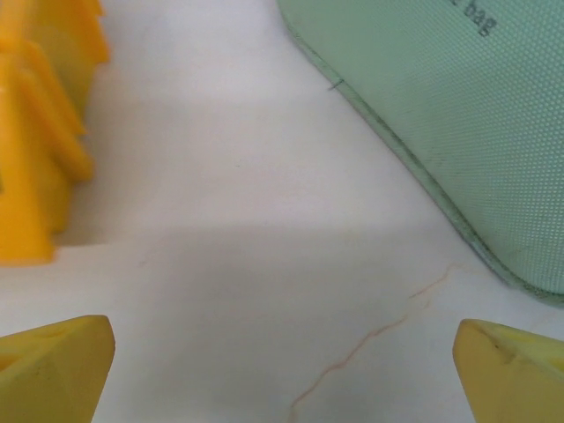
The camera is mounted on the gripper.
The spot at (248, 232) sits 173mm from the camera.
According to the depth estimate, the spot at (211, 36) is 242mm from the camera.
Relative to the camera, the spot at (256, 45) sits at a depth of 242mm.
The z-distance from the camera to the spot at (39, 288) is 151mm.
